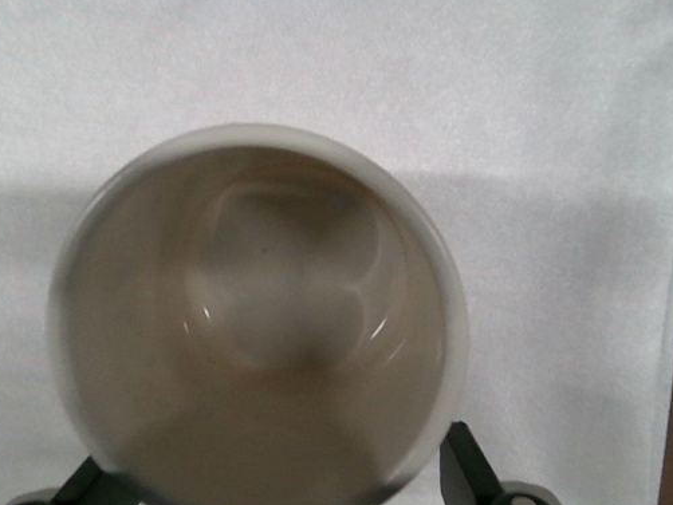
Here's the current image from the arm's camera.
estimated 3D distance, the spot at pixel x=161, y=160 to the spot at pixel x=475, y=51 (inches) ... 4
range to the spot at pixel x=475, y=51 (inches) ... 7
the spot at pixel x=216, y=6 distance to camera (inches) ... 7
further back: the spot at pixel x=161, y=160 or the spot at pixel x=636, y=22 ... spot at pixel x=636, y=22
